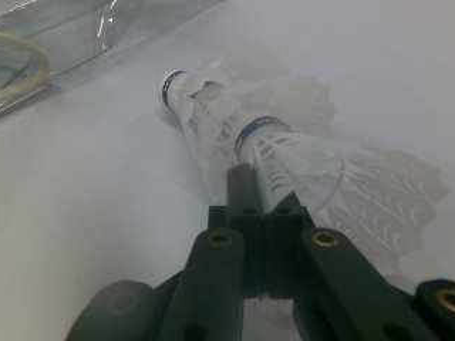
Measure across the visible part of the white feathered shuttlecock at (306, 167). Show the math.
True span ≈ 14.9 cm
Endpoints: (167, 75), (420, 243)
Span in pixels = √((420 − 167)² + (243 − 75)²) = 304 px
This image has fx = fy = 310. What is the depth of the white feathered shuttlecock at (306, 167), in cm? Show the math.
Depth = focal length × true span / span in pixels = 310 × 14.9 / 304 = 15.2 cm
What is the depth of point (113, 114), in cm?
20.6
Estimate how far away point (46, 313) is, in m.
0.13
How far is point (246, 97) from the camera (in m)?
0.15
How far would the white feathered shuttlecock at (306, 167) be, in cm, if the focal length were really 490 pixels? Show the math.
Depth = focal length × true span / span in pixels = 490 × 14.9 / 304 = 24.0 cm
